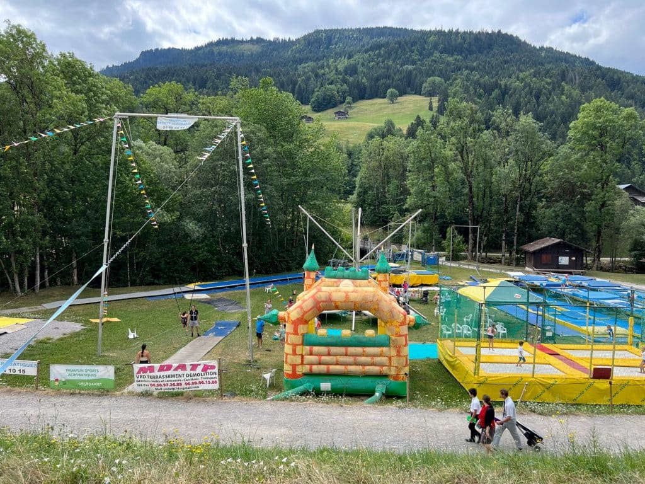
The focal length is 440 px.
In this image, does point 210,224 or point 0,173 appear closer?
point 0,173

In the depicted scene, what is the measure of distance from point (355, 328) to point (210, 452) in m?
16.0

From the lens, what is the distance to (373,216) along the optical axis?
70938 mm

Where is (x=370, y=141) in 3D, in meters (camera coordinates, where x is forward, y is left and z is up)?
(77.94, -8.34, 17.62)

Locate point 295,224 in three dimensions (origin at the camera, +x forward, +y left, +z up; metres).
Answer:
(45.31, 2.79, 1.83)

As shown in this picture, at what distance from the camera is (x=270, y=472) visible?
268 inches

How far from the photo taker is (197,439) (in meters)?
10.0

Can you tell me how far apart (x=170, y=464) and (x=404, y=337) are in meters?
8.79

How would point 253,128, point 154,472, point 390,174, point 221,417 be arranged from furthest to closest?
1. point 390,174
2. point 253,128
3. point 221,417
4. point 154,472

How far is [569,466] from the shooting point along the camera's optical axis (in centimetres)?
702

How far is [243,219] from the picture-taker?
16.0 meters

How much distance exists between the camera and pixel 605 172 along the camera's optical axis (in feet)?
146

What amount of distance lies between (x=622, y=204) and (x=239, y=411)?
46182 mm

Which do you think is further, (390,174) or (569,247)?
(390,174)

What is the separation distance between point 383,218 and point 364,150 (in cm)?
1276

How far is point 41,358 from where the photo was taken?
649 inches

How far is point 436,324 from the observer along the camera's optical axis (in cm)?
2447

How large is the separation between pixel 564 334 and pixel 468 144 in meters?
31.6

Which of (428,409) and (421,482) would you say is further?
(428,409)

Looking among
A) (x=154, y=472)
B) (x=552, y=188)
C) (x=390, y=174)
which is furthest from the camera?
(x=390, y=174)

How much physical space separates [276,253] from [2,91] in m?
24.3

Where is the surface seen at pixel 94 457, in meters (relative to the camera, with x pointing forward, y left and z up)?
(7.01, 3.59, -3.39)

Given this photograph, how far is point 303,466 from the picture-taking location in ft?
22.3
